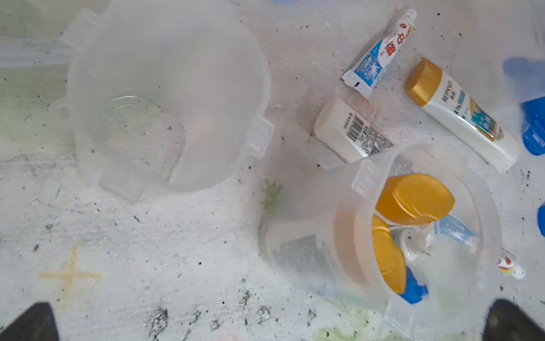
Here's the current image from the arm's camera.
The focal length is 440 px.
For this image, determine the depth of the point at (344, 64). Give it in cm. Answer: about 36.7 centimeters
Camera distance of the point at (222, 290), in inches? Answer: about 11.9 inches
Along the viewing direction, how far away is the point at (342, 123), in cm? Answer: about 32.8 centimeters
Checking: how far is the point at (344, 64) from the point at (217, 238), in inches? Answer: about 6.8 inches
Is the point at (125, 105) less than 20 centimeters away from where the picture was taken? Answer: no
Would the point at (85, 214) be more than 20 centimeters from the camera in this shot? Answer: yes
